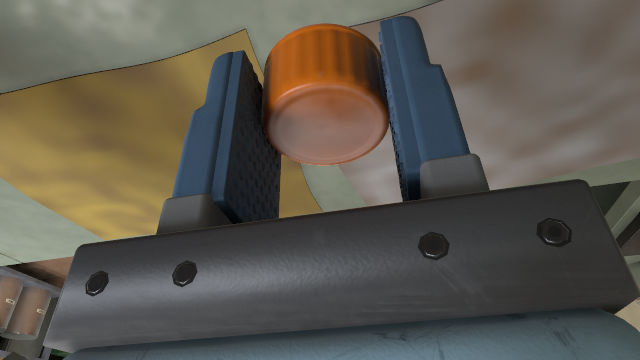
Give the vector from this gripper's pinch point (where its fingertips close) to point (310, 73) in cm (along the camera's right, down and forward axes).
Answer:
(-0.4, 0.3, -2.3)

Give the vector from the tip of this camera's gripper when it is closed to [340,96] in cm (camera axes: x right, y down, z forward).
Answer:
(0.4, 0.9, -2.0)

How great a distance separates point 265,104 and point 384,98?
3.4cm

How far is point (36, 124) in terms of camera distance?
290 millimetres

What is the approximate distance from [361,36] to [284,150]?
0.137ft

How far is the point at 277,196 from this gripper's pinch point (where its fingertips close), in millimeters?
40

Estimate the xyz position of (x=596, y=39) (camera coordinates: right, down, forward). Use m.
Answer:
(0.169, -0.086, 0.240)

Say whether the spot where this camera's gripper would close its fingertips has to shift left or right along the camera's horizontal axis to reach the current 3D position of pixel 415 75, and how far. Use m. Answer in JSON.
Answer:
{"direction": "right", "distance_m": 0.021}

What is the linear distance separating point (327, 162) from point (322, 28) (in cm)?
4.2

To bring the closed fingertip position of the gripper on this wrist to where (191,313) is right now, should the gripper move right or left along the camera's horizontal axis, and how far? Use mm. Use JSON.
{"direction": "left", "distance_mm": 23}

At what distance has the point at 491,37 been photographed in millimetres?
237

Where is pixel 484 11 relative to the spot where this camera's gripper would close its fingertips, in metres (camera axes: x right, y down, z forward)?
(0.092, -0.064, 0.095)

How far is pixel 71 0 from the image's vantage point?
0.697 ft

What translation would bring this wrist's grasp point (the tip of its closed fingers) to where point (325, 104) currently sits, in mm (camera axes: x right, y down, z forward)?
(0, 10, -18)

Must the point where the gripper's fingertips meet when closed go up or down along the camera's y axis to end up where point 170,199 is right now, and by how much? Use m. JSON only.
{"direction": "down", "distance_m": 0.036}

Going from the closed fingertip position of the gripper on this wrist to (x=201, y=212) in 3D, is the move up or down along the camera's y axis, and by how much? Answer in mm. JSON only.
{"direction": "down", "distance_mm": 38}

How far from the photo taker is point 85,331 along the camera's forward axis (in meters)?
0.068

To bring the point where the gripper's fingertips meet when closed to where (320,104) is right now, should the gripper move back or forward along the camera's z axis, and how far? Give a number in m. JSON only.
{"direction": "back", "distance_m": 0.018}

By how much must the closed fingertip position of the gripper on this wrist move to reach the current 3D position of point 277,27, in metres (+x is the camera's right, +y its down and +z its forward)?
(-0.026, -0.058, 0.102)

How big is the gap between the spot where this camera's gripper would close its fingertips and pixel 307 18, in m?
0.115
